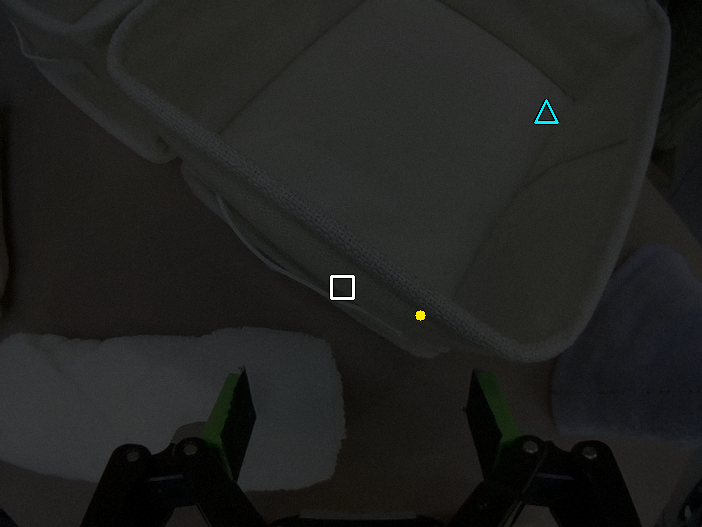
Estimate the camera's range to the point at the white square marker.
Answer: The point at the white square marker has a depth from the camera of 171 mm.
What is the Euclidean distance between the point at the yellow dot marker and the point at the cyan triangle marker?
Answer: Measured point to point, the point at the yellow dot marker and the point at the cyan triangle marker are 263 mm apart.
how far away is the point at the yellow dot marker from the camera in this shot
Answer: The point at the yellow dot marker lies at roughly 136 mm from the camera.
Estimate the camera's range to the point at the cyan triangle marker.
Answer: The camera sees the point at the cyan triangle marker at a depth of 295 mm.
